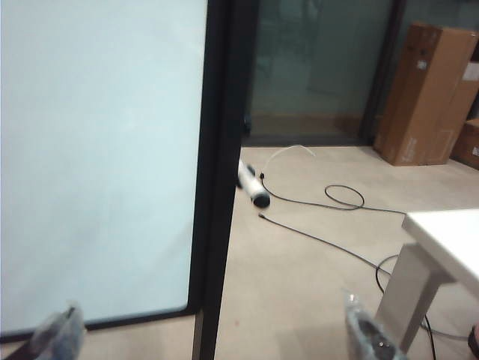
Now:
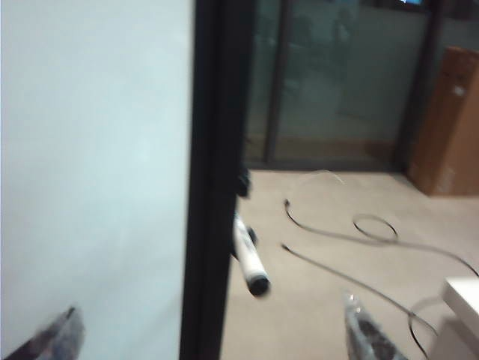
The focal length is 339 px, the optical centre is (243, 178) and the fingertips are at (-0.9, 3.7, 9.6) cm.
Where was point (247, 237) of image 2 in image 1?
[248, 172]
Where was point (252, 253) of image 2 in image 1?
[253, 180]
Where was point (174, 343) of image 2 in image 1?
[185, 268]
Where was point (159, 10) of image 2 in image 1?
out of view
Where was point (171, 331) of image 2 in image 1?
[183, 257]
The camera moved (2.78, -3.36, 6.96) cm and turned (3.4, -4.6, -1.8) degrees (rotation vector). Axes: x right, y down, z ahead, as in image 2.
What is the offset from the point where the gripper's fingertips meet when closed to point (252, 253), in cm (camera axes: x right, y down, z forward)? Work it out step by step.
In image 1: (253, 180)
Lens distortion: small
With the camera's turn undone = (253, 180) rotated by (-3.4, 4.6, 1.8) degrees = (280, 201)
Parallax in y = 201 − 253 = -52 px
Pixels from centre = 201 − 178 = 23 px
Depth = (focal length × move down − pixels from centre × move ahead) / parallax = (339 × (-3.36) − 23 × 6.96) / (-52) = (-1139.04 − 160.08) / (-52) = -1299.12 / (-52) = 25.0 cm
Right of the camera = (x − centre x) × depth / focal length = (252 − 243) × 25.0 / 339 = 0.7 cm
Down from the camera = (y − centre y) × depth / focal length = (253 − 178) × 25.0 / 339 = 5.5 cm
From the fingertips = (right, down, depth) − fingertips = (0.7, 5.5, 25.0) − (-0.9, 3.7, 9.6) = (1.6, 1.8, 15.4) cm
If I closed now, would that point be between the fingertips? no
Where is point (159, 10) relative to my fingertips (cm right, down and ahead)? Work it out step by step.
In image 1: out of view, so can't triangulate
Depth by eye ≈ 19.8 cm
Right of the camera = (x − centre x) × depth / focal length = (159 − 243) × 19.8 / 339 = -4.9 cm
Down from the camera = (y − centre y) × depth / focal length = (10 − 178) × 19.8 / 339 = -9.8 cm
From the fingertips = (right, down, depth) − fingertips = (-4.9, -9.8, 19.8) − (-0.9, 3.7, 9.6) = (-4.0, -13.5, 10.2) cm
If I closed now, would that point be between the fingertips? no
